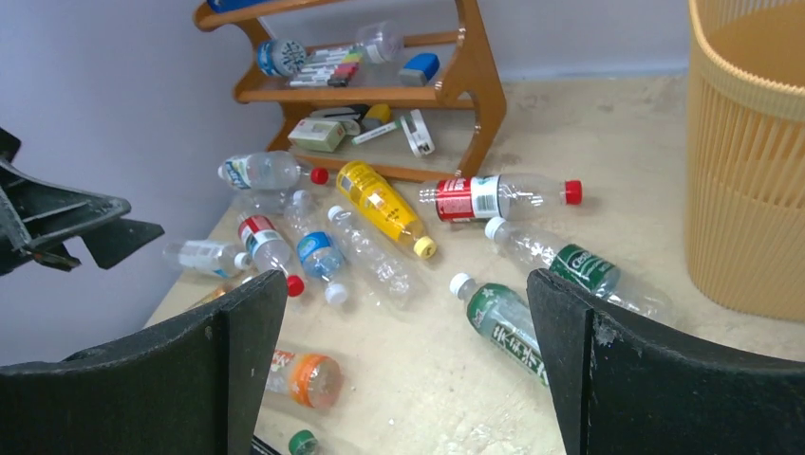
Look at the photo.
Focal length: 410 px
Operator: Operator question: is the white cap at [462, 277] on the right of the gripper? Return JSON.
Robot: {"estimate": true}
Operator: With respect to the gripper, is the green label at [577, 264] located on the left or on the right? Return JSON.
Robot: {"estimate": "right"}
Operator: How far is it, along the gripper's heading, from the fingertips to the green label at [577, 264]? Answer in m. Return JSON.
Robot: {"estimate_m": 0.168}
